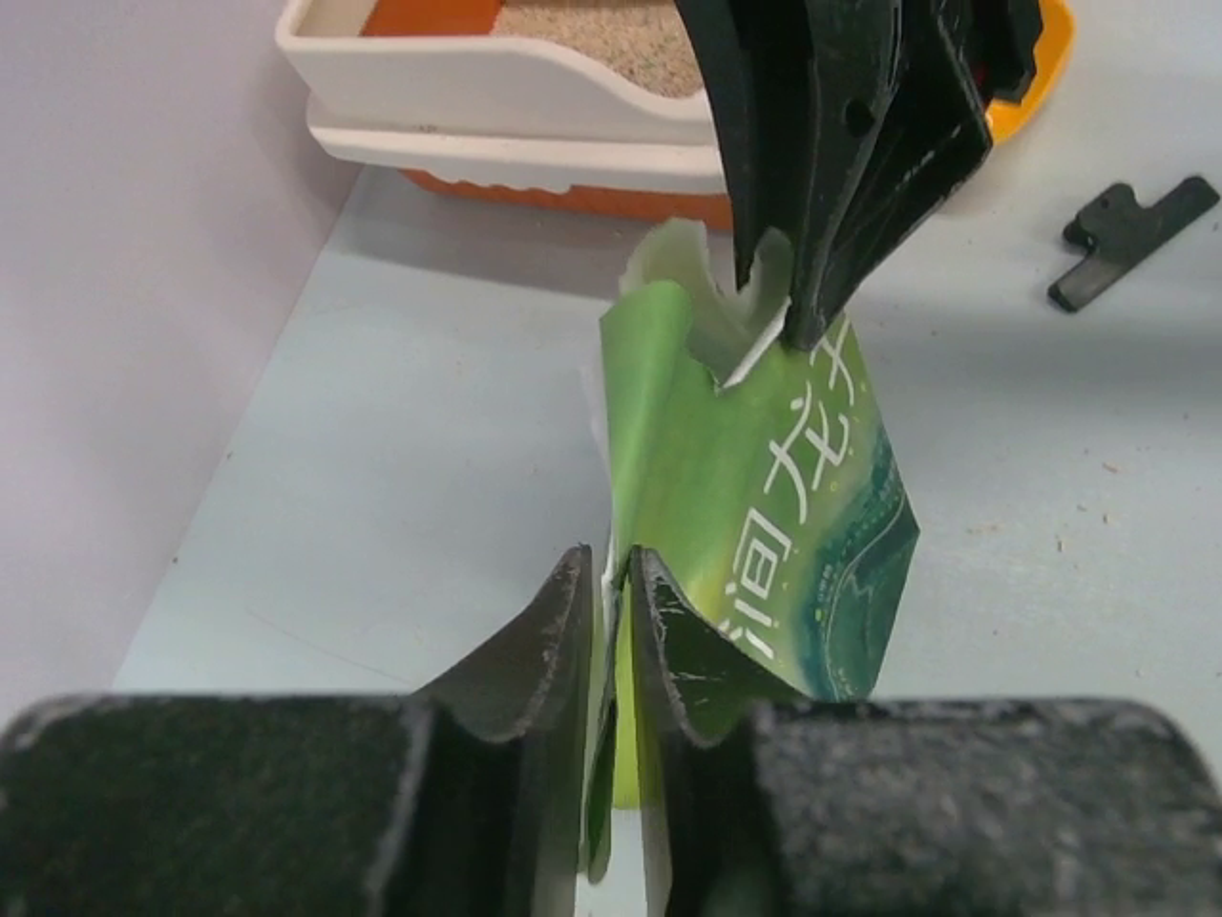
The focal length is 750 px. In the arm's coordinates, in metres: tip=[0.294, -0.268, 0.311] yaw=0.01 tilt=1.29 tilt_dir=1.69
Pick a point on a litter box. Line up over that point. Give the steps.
Litter box: at (516, 119)
Going straight down, the gripper lands at: (810, 687)
Offset right in the image ≈ -0.127 m
Offset up in the image ≈ 0.332 m
Image right, in the arm's axes = (cos(yaw), sin(yaw)) = (cos(0.01), sin(0.01)) = (1.000, 0.010)
Image up, in the arm's axes = (-sin(yaw), cos(yaw)) = (-0.010, 1.000)
Move = offset right · image right + offset up · image up = -0.127 · (1.000, 0.010) + 0.332 · (-0.010, 1.000) = (-0.130, 0.331) m
Target = tip + move = (0.294, -0.268) + (-0.130, 0.331) = (0.164, 0.063) m
Length of the move = √((-0.130)² + 0.331²) = 0.356 m
Lined up before moving (within 0.02 m)? 0.356 ≥ 0.02, so no
